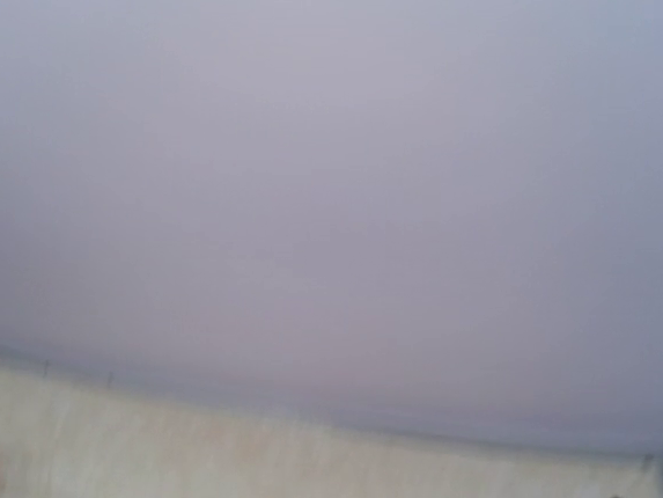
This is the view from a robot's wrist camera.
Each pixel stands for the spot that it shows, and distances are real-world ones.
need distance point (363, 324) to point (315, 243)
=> 4.6 in
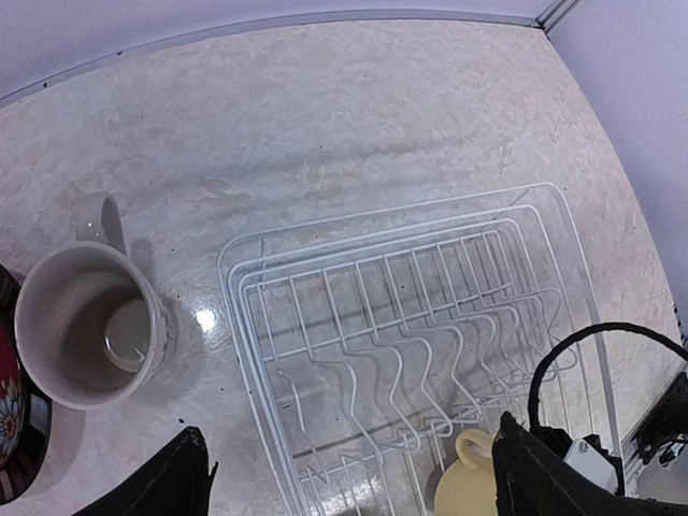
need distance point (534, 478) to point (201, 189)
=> 13.8 in
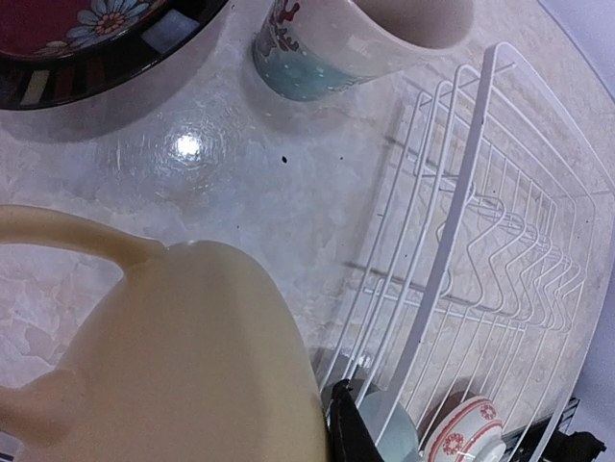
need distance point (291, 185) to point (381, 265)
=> 4.1 in
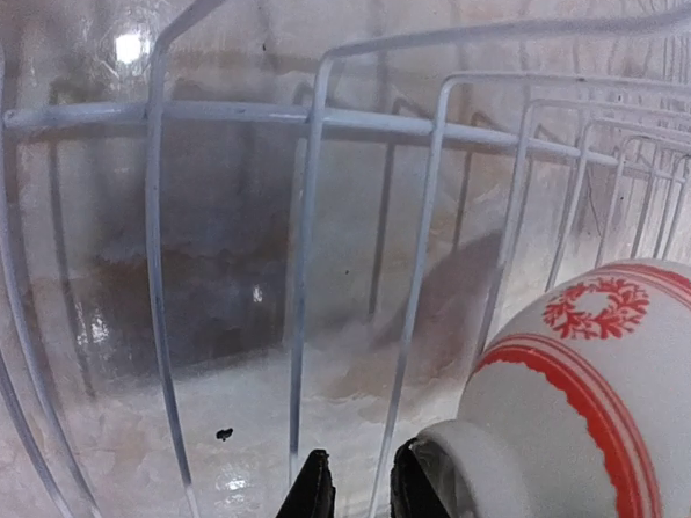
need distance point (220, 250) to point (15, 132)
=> 2.5 in
